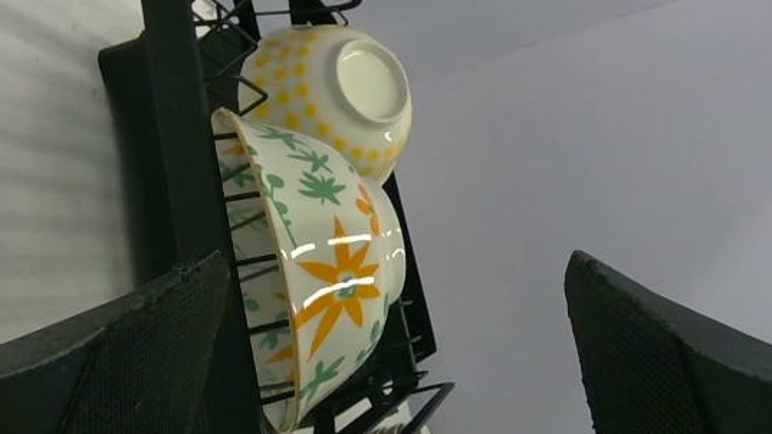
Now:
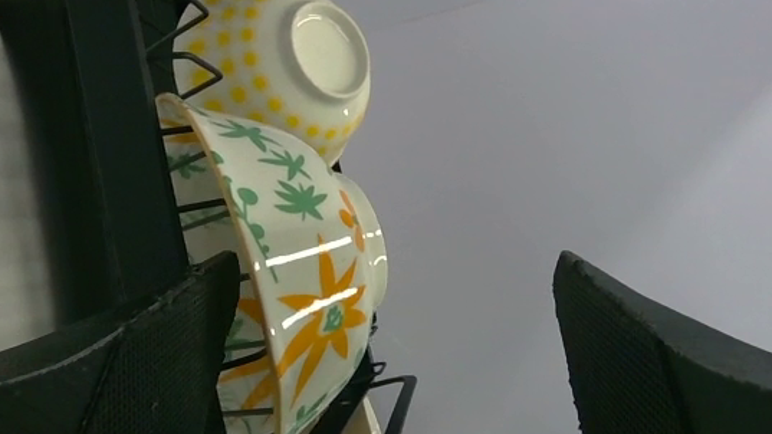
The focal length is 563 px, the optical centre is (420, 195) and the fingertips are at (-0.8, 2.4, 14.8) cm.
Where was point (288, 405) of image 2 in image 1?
[305, 358]
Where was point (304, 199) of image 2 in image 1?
[324, 187]
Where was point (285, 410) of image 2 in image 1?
[303, 361]
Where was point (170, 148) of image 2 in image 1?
[225, 158]
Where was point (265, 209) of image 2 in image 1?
[289, 192]
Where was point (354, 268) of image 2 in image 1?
[367, 247]
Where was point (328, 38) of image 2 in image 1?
[370, 70]
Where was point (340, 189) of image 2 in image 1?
[359, 184]
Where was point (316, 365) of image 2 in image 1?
[332, 327]
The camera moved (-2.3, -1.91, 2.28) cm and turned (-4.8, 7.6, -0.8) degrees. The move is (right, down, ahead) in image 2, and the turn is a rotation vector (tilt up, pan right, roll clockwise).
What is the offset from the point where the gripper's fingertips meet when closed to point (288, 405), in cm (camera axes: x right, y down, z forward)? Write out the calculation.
In image 1: (305, 358)
Lens distortion: small
With the camera's turn undone = (305, 358) rotated by (4.8, -7.6, 0.8) degrees = (226, 311)
Parallax in y = 311 - 405 = -94 px
Pixels from centre = 311 - 195 = 116 px
Depth = (focal length · move down - pixels from centre · move ahead) / parallax = (563 · (-1.91) - 116 · 2.28) / (-94) = (-1075.33 - 264.48) / (-94) = -1339.81 / (-94) = 14.3 cm
Right of the camera = (x - centre x) · depth / focal length = (288 - 420) · 14.3 / 563 = -3.4 cm
Down from the camera = (y - centre y) · depth / focal length = (405 - 195) · 14.3 / 563 = 5.3 cm
Offset = (right, down, depth) - fingertips = (-3.4, 5.3, 14.3) - (-0.8, 2.4, 14.8) = (-2.6, 2.9, -0.5) cm
Is that point where the fingertips would close? maybe
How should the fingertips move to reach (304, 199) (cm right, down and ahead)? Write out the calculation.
In image 1: (324, 187)
Lens distortion: small
With the camera's turn undone = (324, 187) rotated by (4.8, -7.6, 0.8) degrees = (245, 137)
Parallax in y = 137 - 199 = -62 px
Pixels from centre = 137 - 195 = -58 px
Depth = (focal length · move down - pixels from centre · move ahead) / parallax = (563 · (-1.91) - (-58) · 2.28) / (-62) = (-1075.33 - (-132.24)) / (-62) = -943.09 / (-62) = 15.2 cm
Right of the camera = (x - centre x) · depth / focal length = (304 - 420) · 15.2 / 563 = -3.1 cm
Down from the camera = (y - centre y) · depth / focal length = (199 - 195) · 15.2 / 563 = 0.1 cm
Offset = (right, down, depth) - fingertips = (-3.1, 0.1, 15.2) - (-0.8, 2.4, 14.8) = (-2.3, -2.3, 0.4) cm
Is that point where the fingertips would close? no
